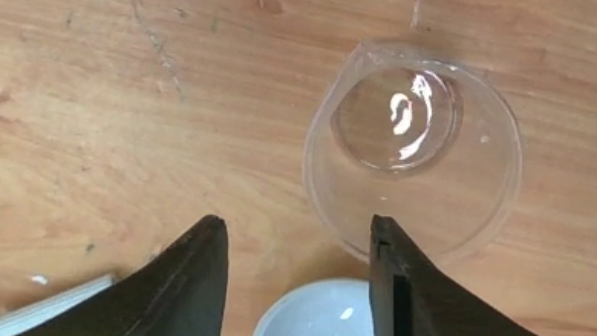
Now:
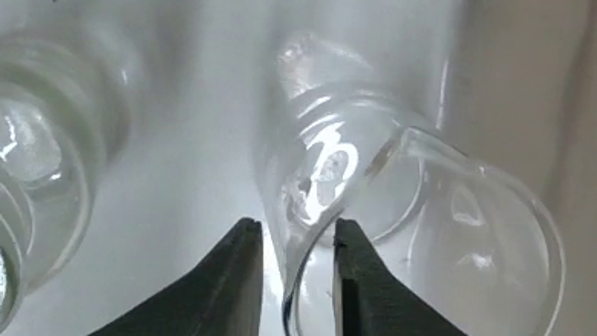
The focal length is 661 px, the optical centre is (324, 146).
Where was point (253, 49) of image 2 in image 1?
out of view
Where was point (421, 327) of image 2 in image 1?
on the gripper
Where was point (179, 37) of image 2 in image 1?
out of view
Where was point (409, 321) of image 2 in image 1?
on the gripper
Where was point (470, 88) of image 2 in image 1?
out of view
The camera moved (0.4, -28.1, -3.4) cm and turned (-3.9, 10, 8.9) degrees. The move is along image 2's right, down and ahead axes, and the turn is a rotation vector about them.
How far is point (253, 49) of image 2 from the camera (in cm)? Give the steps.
Match in image 1: out of view, so can't triangulate
Estimated depth ≈ 17.4 cm
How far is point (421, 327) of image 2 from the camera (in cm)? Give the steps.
Match in image 1: it moves with the camera, so can't triangulate
Estimated depth ≈ 8.4 cm
